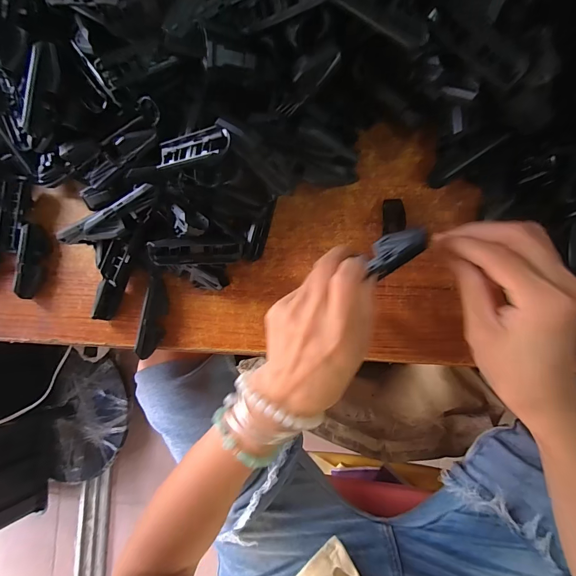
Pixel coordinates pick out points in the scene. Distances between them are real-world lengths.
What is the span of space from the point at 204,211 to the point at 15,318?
233 mm

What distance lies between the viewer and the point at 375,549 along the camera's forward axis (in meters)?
0.381

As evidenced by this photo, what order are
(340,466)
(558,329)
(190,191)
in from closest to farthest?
(558,329) < (190,191) < (340,466)

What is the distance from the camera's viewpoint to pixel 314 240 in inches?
12.43

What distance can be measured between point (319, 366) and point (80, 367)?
0.946 m

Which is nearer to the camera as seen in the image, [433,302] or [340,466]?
[433,302]

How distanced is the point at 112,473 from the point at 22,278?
81.3 centimetres

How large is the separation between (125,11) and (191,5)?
0.191 feet

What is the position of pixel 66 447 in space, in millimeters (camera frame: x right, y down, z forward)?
(-586, 422, 915)

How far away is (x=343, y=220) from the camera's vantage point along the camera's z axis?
1.025 ft

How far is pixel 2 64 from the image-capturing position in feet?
0.935

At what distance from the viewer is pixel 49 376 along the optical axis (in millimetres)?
867

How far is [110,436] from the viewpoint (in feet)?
2.897

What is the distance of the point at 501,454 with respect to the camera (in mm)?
406

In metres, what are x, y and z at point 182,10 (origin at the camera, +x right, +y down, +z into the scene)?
(-0.072, -0.189, 0.236)

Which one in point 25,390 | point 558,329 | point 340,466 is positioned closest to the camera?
point 558,329

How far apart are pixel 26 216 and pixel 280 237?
25.5 cm

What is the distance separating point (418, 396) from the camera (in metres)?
0.622

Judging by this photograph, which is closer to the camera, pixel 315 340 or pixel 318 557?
pixel 315 340

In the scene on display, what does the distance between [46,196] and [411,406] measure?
60.8 centimetres

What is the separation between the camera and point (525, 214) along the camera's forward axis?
10.90 inches

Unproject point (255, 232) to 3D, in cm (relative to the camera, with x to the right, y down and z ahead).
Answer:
(-2.9, -4.9, 30.3)

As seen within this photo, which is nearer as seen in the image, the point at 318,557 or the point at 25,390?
the point at 318,557
